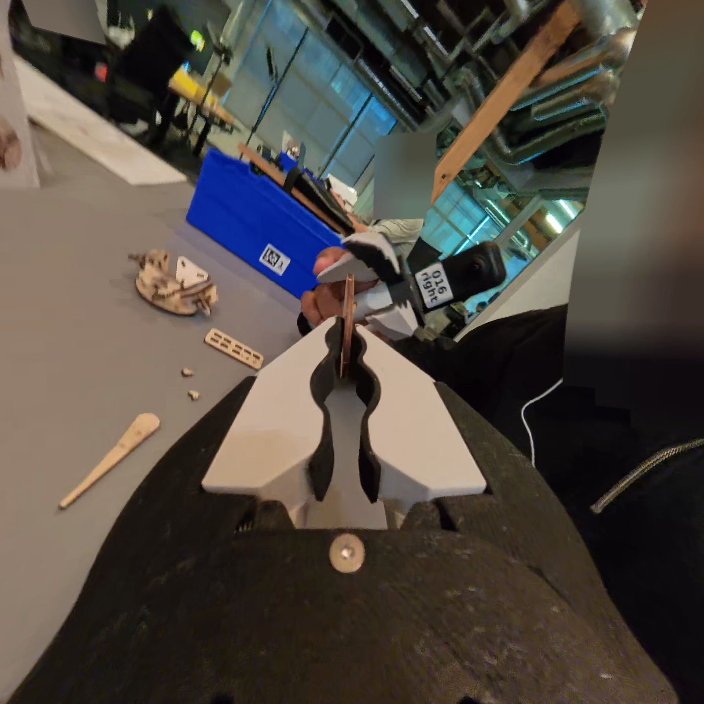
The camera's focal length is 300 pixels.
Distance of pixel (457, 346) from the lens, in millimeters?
437 millimeters.
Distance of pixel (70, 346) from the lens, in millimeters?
176 millimeters.
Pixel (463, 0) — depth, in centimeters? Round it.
301 centimeters.
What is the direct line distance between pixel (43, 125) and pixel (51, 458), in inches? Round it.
19 inches.
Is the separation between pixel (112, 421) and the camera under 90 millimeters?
No.
